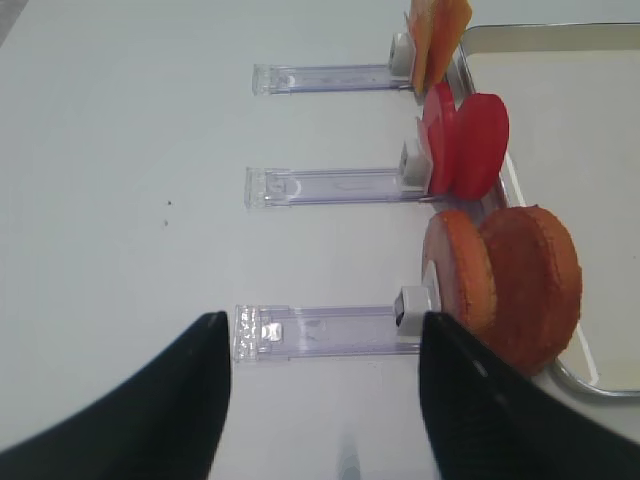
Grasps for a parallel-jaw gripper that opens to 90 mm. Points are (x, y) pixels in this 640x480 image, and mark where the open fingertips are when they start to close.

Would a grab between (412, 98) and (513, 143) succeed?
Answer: Yes

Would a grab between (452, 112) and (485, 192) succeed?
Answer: No

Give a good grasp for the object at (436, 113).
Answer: [[408, 132], [509, 147]]

